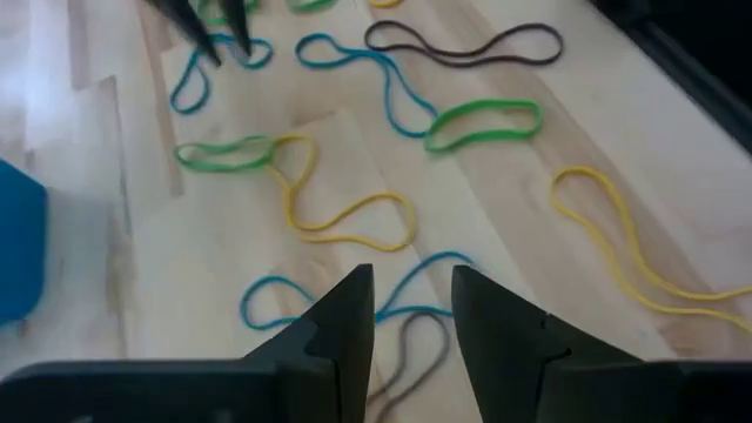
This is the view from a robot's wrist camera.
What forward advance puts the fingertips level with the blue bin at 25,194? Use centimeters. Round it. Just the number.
16
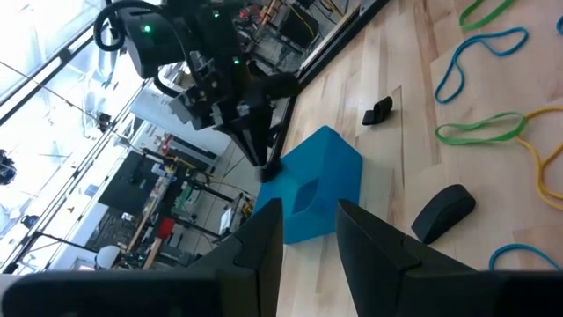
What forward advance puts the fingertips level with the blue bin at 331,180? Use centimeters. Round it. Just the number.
21
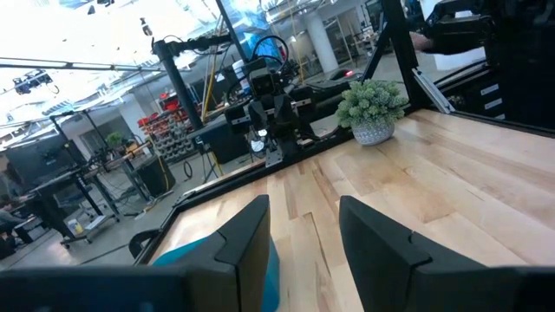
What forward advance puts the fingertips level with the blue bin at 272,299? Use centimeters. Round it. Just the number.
12
